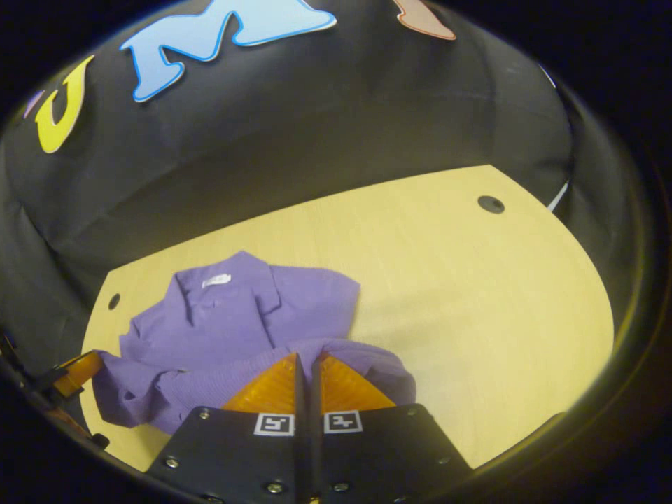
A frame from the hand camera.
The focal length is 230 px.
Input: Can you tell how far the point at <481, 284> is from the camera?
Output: 21 cm
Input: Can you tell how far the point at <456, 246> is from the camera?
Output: 26 cm
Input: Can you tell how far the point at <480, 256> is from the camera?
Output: 24 cm
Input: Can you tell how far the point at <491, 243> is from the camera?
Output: 25 cm
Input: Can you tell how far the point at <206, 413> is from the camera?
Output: 5 cm
